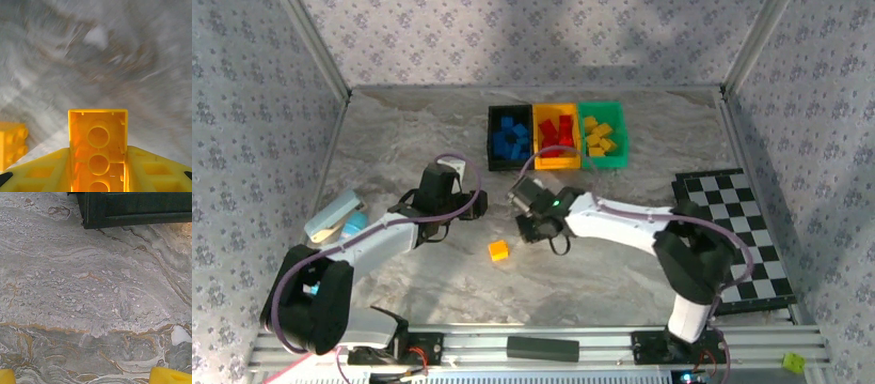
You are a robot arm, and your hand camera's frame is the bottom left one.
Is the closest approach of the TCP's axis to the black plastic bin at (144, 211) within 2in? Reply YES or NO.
NO
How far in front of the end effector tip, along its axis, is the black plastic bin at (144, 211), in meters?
Approx. 0.124m.
